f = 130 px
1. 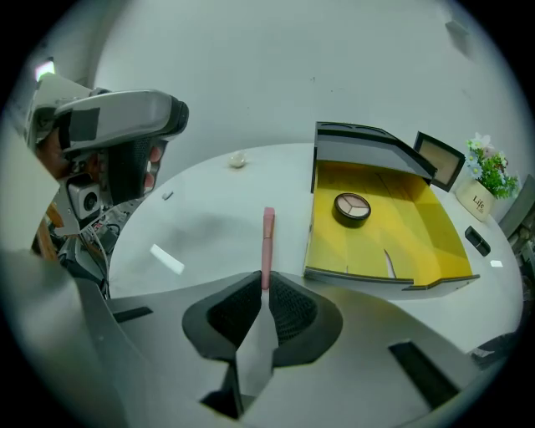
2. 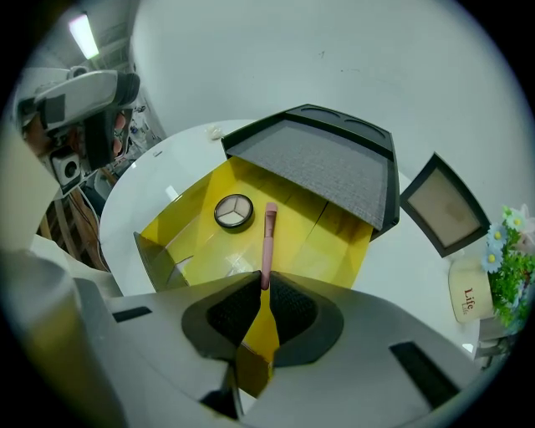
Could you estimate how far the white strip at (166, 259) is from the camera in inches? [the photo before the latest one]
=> Approximately 6 in
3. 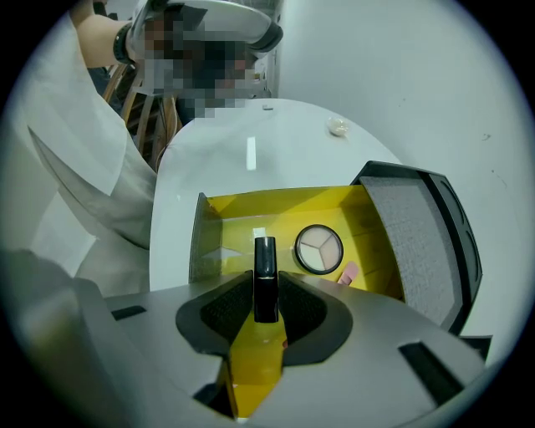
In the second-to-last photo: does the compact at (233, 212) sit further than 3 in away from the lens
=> Yes
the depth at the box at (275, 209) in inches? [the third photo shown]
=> Approximately 6 in
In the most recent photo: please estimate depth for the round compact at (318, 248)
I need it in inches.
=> Approximately 5 in
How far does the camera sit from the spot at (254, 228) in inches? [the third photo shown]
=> Approximately 6 in
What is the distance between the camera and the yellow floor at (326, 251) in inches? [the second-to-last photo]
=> Approximately 5 in
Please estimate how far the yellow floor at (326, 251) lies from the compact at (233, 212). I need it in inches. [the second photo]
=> Approximately 5 in
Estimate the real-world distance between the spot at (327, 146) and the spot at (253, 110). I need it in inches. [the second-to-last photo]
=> Approximately 17 in
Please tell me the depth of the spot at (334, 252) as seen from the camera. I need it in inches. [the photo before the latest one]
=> Approximately 5 in
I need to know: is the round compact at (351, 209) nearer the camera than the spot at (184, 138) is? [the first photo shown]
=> Yes
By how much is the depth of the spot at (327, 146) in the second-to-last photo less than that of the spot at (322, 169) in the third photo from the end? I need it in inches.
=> 3 in
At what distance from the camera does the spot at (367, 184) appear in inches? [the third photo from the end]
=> Approximately 8 in
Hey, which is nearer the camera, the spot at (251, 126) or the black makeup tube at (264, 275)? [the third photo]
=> The black makeup tube at (264, 275)
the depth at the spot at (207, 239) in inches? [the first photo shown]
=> Approximately 7 in
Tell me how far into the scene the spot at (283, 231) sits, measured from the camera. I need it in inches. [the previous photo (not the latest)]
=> Approximately 6 in
